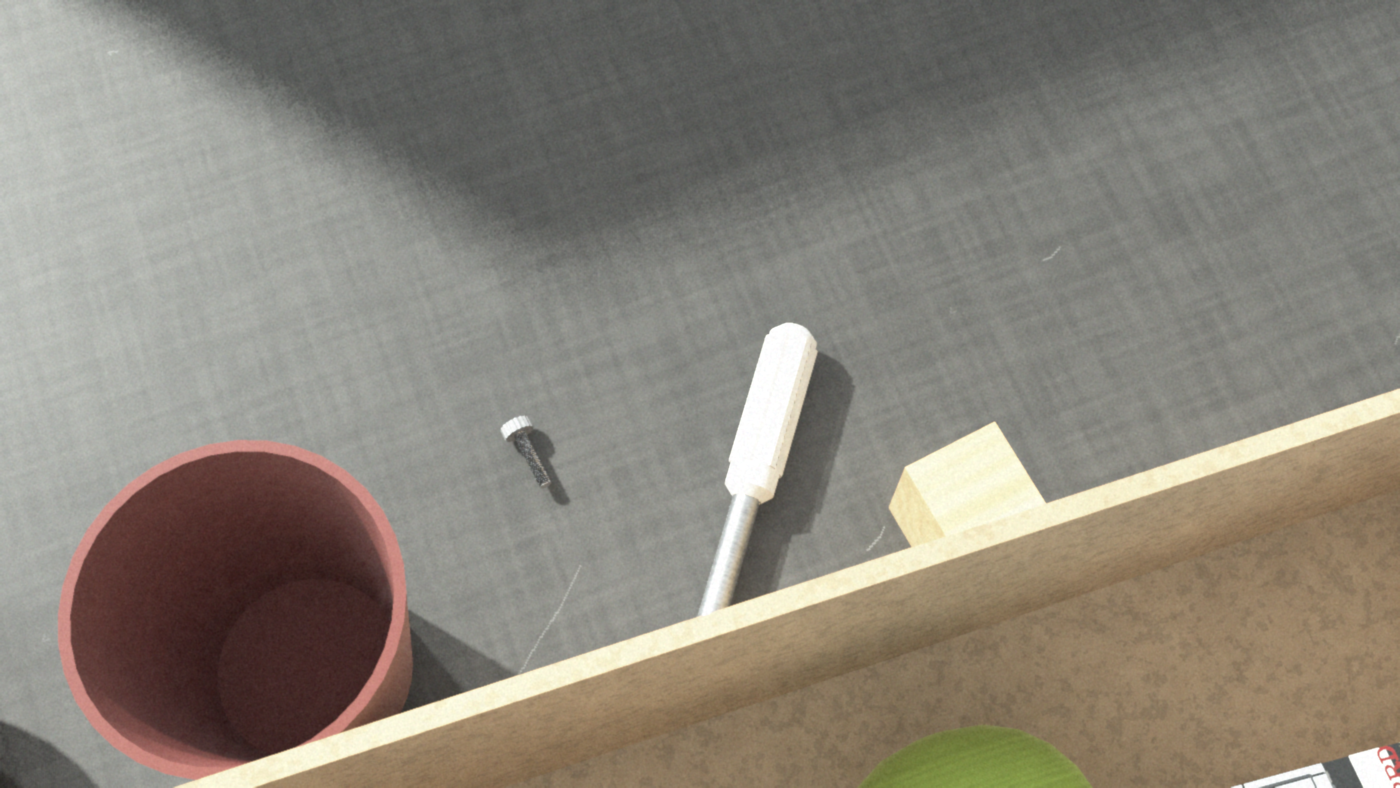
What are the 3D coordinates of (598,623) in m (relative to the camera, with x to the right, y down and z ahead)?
(-0.030, 0.069, 0.478)

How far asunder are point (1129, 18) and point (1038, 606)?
216 millimetres

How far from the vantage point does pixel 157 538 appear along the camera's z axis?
1.377ft

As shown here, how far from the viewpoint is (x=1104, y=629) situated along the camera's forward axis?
47.5 cm

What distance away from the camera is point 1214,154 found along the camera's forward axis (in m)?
0.54

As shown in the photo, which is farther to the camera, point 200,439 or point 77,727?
point 200,439

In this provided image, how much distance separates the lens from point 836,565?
1.591 ft

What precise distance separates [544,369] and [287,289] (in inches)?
3.49

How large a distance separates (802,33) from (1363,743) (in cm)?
28.9

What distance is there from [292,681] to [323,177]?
169 mm

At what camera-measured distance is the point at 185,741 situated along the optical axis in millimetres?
414

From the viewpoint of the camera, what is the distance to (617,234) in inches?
20.61

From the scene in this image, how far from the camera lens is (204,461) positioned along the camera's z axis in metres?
0.41

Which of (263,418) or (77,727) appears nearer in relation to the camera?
(77,727)

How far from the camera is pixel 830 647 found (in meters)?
0.42

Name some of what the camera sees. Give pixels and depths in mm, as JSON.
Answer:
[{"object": "bolt", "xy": [519, 435], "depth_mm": 492}, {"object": "screwdriver", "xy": [760, 450], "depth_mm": 481}]

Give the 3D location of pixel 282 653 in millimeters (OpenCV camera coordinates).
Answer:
(-123, 77, 471)

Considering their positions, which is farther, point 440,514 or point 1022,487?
point 440,514
